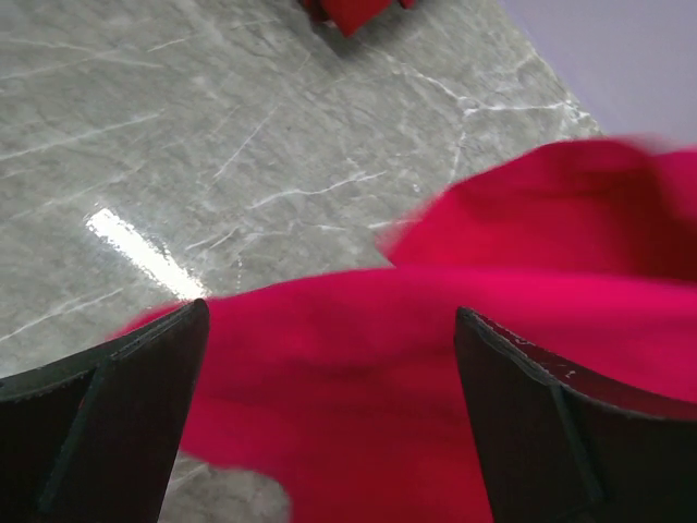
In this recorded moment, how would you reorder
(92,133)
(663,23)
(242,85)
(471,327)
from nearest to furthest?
(471,327)
(92,133)
(242,85)
(663,23)

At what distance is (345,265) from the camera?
35.3 centimetres

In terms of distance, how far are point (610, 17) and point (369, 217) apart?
0.351m

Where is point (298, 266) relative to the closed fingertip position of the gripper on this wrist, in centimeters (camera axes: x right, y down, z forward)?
(-3.2, -1.6, 18.6)

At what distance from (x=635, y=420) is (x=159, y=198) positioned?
0.307 m

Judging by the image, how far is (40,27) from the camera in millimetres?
289

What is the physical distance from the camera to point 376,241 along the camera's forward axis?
0.369 meters

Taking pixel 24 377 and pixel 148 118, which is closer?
pixel 24 377

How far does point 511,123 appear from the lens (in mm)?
467

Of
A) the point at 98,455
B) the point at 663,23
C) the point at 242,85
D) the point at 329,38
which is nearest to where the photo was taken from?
the point at 98,455

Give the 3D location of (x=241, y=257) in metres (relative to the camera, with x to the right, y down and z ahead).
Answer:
(-0.079, -0.005, 0.318)

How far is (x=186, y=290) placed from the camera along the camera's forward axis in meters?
0.298

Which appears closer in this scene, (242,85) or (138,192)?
(138,192)

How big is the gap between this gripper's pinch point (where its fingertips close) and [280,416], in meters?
0.176

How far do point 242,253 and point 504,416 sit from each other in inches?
9.86

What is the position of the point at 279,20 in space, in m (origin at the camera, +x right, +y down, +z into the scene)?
(-0.059, -0.212, 0.368)

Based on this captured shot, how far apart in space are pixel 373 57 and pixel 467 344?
0.350 m

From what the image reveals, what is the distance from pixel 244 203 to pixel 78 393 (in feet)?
0.847

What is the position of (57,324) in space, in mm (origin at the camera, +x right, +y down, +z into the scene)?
(-181, 37, 263)

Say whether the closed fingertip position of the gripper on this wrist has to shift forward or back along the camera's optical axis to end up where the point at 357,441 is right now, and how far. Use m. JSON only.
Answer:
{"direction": "forward", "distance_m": 0.147}

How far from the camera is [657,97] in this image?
1.577ft

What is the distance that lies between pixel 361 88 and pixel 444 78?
103mm

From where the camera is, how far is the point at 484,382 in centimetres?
11.7

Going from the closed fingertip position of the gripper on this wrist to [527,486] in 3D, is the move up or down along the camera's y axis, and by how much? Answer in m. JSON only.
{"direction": "down", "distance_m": 0.029}

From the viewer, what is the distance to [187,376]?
132 mm

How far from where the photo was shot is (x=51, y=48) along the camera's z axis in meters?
0.290

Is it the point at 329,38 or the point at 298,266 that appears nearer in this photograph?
the point at 298,266
